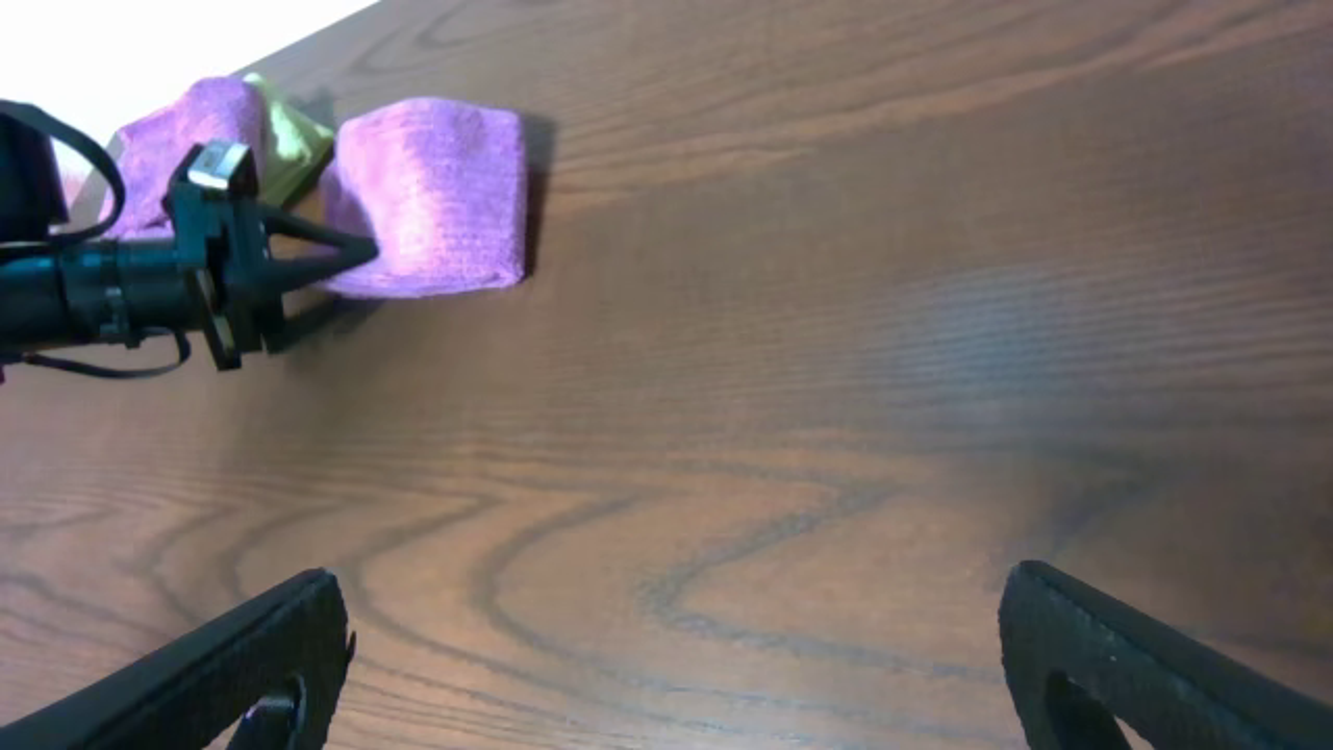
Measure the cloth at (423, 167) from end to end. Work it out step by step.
Actual span ~ 11.4 cm
Opposite edges: (423, 98), (423, 294)
Span in pixels = 294 - 98 = 196 px
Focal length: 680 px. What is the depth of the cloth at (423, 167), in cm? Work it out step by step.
Depth = focal length * actual span / span in pixels = 680 * 11.4 / 196 = 39.6 cm
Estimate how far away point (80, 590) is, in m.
0.481
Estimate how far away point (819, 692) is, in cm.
24.1
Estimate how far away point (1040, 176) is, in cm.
28.6
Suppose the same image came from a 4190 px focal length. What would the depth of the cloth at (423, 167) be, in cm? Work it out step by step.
Depth = focal length * actual span / span in pixels = 4190 * 11.4 / 196 = 243.7 cm
